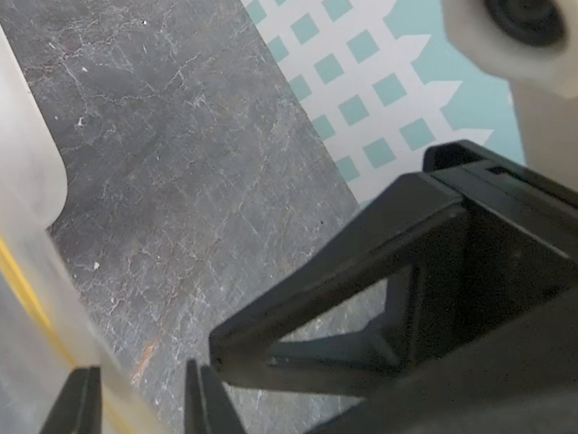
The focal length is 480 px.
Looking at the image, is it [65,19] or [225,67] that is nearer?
[65,19]

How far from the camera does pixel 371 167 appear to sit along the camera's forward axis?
67.4 cm

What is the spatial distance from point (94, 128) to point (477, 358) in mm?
268

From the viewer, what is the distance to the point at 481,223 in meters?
0.148

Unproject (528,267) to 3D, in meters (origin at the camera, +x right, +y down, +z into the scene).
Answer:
(0.053, 0.009, 0.141)

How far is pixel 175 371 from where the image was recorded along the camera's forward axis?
30.3 cm

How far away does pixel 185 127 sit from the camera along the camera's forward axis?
0.406 m

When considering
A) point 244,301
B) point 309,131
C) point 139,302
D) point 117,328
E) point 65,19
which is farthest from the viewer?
point 309,131

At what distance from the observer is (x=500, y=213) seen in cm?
14.3

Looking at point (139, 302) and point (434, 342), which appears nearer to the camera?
point (434, 342)

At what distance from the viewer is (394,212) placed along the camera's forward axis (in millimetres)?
153

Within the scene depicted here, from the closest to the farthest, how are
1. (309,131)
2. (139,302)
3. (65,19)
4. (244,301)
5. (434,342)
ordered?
(434,342) → (139,302) → (65,19) → (244,301) → (309,131)

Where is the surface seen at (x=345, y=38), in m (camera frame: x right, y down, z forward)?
(0.068, -0.215, 0.633)

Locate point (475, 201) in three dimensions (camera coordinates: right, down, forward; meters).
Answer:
(0.046, -0.006, 0.148)

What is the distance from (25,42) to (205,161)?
7.11 inches

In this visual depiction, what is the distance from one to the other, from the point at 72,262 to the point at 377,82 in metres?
0.479

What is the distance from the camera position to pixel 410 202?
0.508 ft

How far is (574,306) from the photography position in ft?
0.396

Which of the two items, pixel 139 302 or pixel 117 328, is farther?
pixel 139 302

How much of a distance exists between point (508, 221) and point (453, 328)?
40 millimetres

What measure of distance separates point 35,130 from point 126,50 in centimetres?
14.4

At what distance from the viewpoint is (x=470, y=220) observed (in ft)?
0.493

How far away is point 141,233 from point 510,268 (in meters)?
0.227
